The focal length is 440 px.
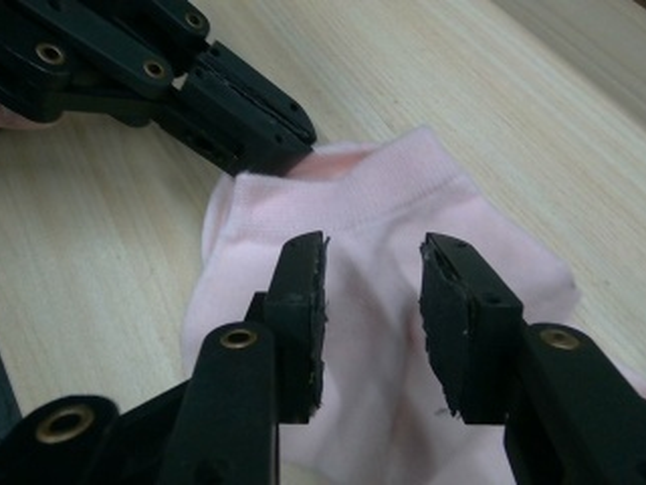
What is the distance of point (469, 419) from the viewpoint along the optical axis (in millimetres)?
74

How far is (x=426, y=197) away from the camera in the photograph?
0.399 feet

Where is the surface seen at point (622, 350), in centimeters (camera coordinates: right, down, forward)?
(8.5, 3.1, 12.1)

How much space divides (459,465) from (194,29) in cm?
13.2

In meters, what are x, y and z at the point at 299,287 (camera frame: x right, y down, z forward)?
(-0.004, 0.008, 0.076)

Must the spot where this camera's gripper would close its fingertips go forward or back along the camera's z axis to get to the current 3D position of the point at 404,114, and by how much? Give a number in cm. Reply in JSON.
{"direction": "forward", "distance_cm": 4.4}

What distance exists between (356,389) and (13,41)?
11.2 cm

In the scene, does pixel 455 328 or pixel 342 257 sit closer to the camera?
pixel 455 328

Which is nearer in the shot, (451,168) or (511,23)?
(451,168)

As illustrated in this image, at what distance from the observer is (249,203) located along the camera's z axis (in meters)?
0.119

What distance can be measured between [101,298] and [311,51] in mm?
117

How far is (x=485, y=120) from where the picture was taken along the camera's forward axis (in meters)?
0.153

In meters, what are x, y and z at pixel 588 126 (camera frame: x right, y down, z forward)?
(0.092, -0.040, 0.148)

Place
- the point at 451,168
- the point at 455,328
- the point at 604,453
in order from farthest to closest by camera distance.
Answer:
1. the point at 451,168
2. the point at 455,328
3. the point at 604,453

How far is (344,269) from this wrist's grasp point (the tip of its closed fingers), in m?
0.007

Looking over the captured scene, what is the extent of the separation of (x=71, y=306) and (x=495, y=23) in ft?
0.601

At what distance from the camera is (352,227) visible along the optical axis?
0.385 ft

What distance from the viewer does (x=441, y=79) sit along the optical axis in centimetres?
16.0

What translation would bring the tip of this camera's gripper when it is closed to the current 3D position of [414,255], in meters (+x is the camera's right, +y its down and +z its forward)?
(0.012, -0.003, 0.003)

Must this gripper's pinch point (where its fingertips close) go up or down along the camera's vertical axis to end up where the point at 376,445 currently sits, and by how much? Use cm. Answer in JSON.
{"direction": "down", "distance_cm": 4.7}

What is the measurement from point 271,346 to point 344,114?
113 millimetres

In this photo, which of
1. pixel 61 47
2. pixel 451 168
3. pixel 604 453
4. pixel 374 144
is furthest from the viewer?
pixel 374 144

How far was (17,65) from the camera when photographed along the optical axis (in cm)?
9.6

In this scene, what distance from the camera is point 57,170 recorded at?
0.160 meters

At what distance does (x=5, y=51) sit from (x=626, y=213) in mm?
171

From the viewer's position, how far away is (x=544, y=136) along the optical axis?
0.486ft

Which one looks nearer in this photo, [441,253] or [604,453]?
[604,453]
